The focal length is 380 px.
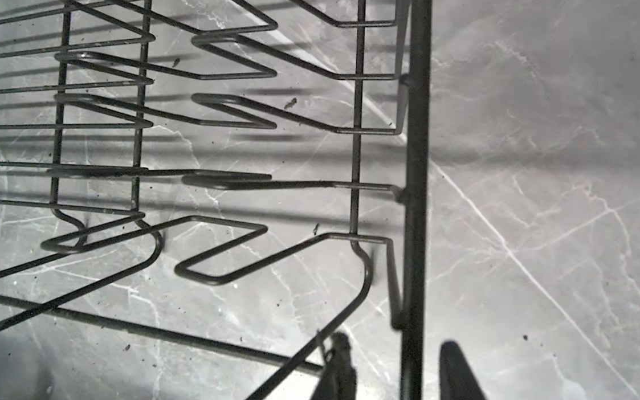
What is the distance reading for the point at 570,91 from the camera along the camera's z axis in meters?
0.16

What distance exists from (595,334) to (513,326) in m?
0.04

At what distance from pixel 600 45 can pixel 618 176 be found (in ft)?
0.19

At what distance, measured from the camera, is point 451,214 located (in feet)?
0.62

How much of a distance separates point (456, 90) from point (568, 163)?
63 mm

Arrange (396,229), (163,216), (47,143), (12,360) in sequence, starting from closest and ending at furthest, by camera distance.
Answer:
(396,229) < (163,216) < (47,143) < (12,360)

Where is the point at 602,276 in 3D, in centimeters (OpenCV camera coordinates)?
(12.7, 3.3, 15.8)

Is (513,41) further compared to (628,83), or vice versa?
(513,41)

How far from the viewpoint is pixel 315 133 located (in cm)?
22.4

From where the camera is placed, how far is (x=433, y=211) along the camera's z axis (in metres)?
0.19

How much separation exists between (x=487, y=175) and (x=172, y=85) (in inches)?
8.46

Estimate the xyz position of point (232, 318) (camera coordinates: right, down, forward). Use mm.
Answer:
(-50, 65, 260)

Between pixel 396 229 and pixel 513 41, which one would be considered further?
pixel 396 229

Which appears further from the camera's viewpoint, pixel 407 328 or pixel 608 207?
pixel 608 207

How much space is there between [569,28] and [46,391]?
416 millimetres

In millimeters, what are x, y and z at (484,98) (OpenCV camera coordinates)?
(83, -48, 177)

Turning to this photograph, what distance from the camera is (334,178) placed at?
220 mm

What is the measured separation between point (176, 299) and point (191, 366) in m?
0.04

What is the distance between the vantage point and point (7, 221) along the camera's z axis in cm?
36.6

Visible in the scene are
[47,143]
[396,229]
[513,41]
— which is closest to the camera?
[513,41]

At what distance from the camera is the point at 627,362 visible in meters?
0.16

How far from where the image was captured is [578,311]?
0.16m

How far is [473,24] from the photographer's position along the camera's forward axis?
178 mm
